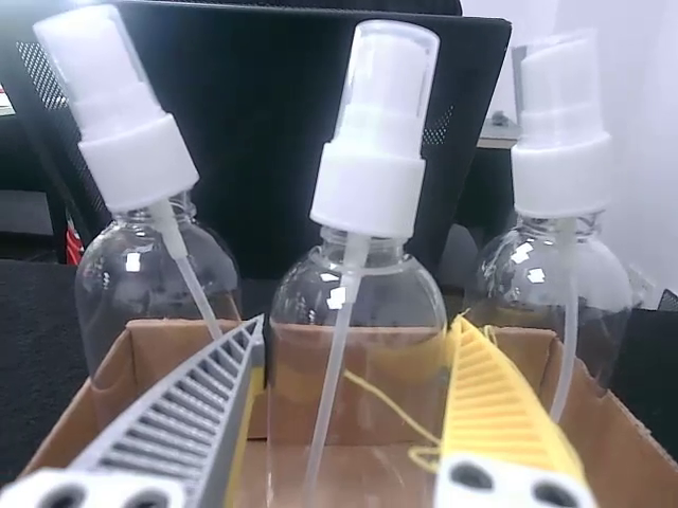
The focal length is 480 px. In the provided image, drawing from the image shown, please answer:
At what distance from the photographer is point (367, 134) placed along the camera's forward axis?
0.357 ft

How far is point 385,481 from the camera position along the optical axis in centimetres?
12.6

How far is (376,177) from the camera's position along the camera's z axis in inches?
4.32

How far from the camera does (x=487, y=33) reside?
1.478ft

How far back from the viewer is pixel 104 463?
0.079 meters

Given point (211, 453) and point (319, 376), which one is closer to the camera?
point (211, 453)

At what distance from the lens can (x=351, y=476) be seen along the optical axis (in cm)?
12.7

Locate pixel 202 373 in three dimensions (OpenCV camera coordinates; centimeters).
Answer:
(-3.0, 2.6, 10.5)

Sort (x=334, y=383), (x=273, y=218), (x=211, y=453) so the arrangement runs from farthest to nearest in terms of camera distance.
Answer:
(x=273, y=218) → (x=334, y=383) → (x=211, y=453)

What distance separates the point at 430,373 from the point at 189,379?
0.061m

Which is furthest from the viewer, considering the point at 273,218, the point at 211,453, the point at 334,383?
the point at 273,218

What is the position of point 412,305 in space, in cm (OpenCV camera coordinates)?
(1.9, 1.4, 12.3)

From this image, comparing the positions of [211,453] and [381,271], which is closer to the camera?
[211,453]

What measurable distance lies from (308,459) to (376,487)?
0.063ft

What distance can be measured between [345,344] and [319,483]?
1.59 inches

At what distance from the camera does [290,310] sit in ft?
0.414

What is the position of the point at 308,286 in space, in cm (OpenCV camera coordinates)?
(-0.8, 0.9, 12.5)

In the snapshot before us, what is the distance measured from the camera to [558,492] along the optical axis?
0.235 ft

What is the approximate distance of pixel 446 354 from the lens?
12.9 centimetres

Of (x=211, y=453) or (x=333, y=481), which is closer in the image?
(x=211, y=453)

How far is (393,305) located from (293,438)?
0.045 m

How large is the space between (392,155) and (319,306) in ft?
0.137
